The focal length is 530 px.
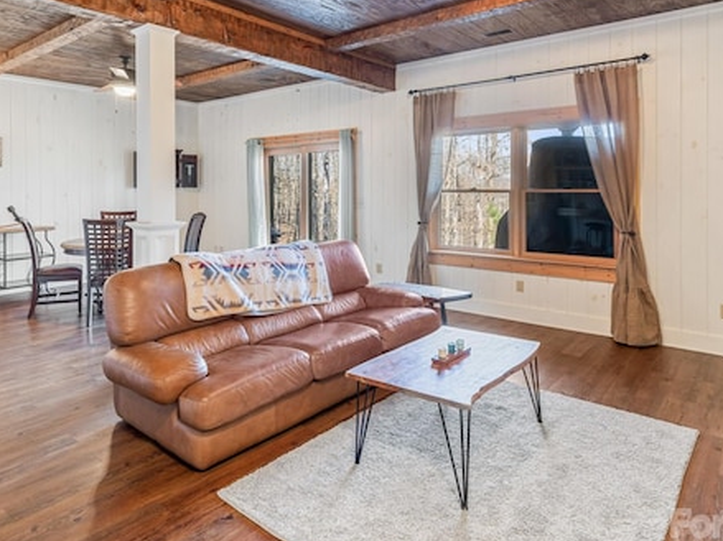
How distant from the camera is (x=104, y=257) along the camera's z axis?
16.1 feet

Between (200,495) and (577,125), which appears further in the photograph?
(577,125)

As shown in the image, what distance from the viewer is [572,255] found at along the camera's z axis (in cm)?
519

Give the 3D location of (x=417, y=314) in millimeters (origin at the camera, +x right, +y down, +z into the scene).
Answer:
(373, 304, 3750)

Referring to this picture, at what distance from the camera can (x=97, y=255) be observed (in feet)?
16.1

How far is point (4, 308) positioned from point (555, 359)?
18.0 feet

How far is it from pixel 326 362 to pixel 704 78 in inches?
149

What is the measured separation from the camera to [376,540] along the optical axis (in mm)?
1980

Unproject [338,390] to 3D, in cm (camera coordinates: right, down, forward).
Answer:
(-14, 70, 312)

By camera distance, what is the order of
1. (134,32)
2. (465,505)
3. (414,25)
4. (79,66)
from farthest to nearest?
1. (79,66)
2. (414,25)
3. (134,32)
4. (465,505)

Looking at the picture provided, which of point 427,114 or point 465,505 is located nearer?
point 465,505

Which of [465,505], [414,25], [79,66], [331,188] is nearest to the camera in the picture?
[465,505]

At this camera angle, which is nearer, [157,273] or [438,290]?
[157,273]

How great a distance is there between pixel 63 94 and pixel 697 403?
726 centimetres

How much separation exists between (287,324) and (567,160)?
10.6 ft

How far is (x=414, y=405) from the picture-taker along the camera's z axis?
3.20 m

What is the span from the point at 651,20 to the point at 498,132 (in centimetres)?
151

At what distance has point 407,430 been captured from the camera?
2.88m

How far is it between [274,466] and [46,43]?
13.7 ft

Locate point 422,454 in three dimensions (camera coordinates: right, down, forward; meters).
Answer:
(0.28, 0.88, 2.62)

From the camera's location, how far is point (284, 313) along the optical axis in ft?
11.3

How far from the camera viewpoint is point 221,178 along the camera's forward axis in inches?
315

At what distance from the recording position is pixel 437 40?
5.04 metres
